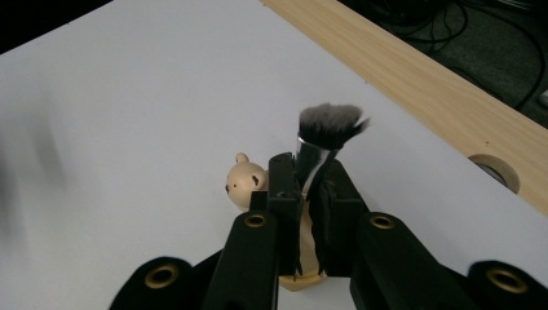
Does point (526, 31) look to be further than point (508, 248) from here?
Yes

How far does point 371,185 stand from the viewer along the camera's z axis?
252mm

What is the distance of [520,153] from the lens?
0.880 ft

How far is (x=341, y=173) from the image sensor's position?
0.092 m

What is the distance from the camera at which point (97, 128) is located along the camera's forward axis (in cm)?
33.1

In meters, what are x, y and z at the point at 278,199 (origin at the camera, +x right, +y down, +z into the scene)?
(0.002, 0.012, 0.080)

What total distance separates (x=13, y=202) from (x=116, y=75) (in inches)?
7.35

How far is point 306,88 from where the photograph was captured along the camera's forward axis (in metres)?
0.313

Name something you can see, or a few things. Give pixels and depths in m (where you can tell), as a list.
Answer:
- brush (326, 129)
- bear (247, 181): 0.155 m
- wooden strip (415, 78): 0.329 m
- cup (300, 279)

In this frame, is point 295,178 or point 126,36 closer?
point 295,178

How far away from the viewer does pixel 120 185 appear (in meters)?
0.289

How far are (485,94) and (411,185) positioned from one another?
0.157m

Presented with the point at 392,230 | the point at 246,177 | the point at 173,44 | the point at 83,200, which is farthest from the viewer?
the point at 173,44

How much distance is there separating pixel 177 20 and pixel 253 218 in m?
0.419

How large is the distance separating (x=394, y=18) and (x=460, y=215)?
129.2 centimetres

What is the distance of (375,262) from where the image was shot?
6.1cm

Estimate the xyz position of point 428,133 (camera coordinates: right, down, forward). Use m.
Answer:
(0.149, -0.021, 0.268)

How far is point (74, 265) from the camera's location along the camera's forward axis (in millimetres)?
256
